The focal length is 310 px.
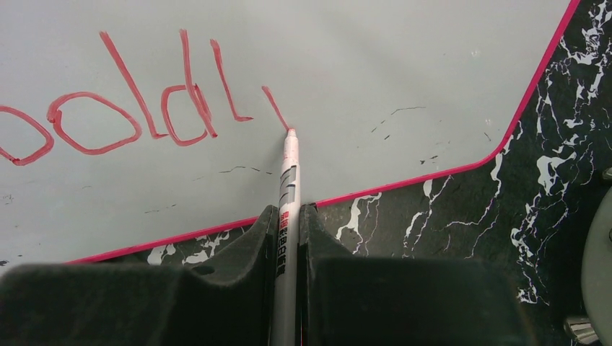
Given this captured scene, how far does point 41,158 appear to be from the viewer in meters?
0.156

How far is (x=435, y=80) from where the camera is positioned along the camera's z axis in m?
0.187

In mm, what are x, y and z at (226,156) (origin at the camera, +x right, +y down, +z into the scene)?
(-47, -12, 186)

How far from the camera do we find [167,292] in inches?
1.38

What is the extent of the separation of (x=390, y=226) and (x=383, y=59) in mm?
158

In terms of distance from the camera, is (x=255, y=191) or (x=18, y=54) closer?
(x=18, y=54)

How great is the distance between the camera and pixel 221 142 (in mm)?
178

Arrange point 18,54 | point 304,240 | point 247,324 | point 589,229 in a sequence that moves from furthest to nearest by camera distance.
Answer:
point 589,229, point 18,54, point 304,240, point 247,324

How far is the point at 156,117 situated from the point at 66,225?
0.319 feet

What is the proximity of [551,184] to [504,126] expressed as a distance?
128 millimetres

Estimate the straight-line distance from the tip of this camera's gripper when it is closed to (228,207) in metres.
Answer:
0.081

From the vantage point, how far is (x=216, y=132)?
0.173m

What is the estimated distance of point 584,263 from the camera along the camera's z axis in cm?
27.7

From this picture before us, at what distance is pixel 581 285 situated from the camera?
10.76 inches

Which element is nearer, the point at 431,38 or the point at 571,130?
the point at 431,38

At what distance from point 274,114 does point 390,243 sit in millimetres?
165

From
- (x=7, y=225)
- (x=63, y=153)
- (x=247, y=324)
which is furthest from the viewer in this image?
(x=7, y=225)

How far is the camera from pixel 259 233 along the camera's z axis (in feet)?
0.344

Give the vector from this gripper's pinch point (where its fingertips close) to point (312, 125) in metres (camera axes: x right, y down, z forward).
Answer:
(0.011, -0.048, 0.037)

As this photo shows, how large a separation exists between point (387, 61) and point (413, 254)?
178 mm

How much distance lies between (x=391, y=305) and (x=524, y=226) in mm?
337

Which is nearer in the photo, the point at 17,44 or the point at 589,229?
the point at 17,44

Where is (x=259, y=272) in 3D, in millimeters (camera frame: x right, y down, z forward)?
(-12, 24, 79)

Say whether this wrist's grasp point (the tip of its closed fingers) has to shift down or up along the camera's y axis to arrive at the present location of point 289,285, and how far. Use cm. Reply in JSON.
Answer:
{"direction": "down", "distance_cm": 2.0}

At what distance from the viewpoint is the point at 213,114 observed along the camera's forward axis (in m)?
0.164

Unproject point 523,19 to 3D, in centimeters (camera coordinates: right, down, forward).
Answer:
(12.1, -8.8, 17.3)

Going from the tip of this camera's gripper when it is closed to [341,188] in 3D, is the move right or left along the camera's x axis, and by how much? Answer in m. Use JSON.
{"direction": "right", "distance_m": 0.034}
